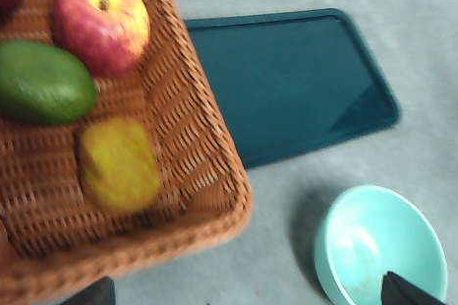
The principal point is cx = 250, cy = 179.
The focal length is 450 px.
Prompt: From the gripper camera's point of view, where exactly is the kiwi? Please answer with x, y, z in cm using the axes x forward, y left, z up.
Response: [30.9, 9.2, 1.0]

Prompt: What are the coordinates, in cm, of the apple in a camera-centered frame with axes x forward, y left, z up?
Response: [32.4, 10.6, 11.4]

